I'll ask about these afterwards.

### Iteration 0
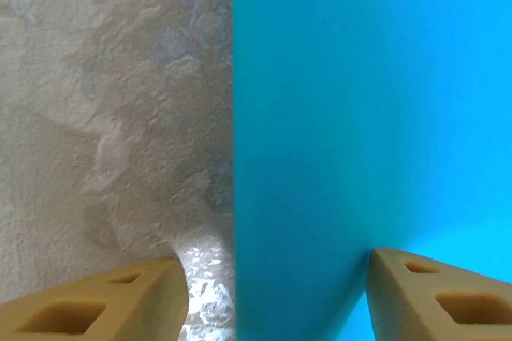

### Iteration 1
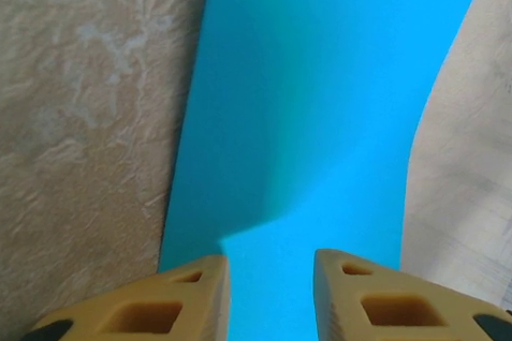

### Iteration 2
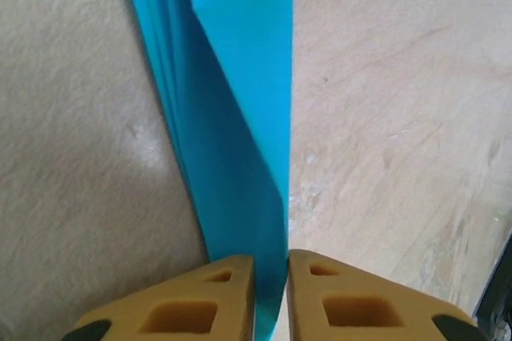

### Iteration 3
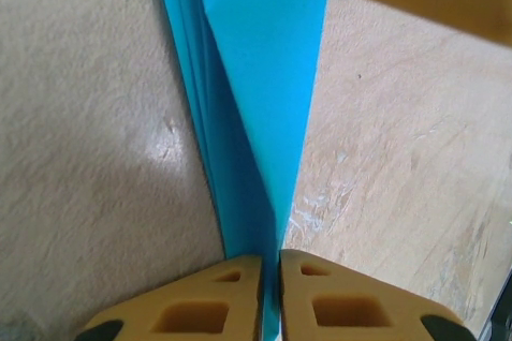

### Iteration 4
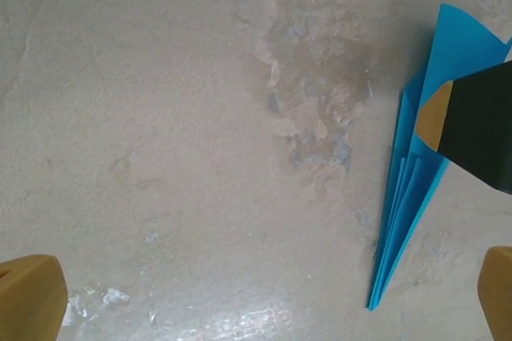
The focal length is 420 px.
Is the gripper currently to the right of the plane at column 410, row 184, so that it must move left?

no

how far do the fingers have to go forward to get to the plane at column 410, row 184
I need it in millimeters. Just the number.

148

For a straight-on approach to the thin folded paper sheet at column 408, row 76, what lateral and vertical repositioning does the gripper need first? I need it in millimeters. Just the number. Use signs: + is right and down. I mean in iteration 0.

29, -42

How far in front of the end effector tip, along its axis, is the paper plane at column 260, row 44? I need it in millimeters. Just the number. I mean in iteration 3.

9

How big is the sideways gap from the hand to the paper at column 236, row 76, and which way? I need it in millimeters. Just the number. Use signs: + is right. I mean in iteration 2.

-6

